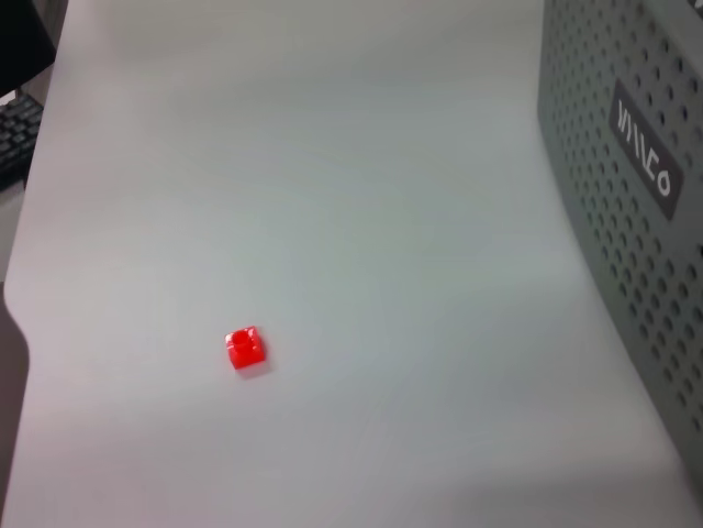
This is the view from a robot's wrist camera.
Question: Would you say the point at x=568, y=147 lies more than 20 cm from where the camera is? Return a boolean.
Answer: True

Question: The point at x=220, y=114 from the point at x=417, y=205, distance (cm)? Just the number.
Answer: 16

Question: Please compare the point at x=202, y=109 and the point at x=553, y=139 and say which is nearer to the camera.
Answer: point at x=553, y=139

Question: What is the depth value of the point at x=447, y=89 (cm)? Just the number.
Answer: 43

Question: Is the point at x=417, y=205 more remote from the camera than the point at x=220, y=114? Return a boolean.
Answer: False

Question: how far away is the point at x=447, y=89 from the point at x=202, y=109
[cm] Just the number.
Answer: 16

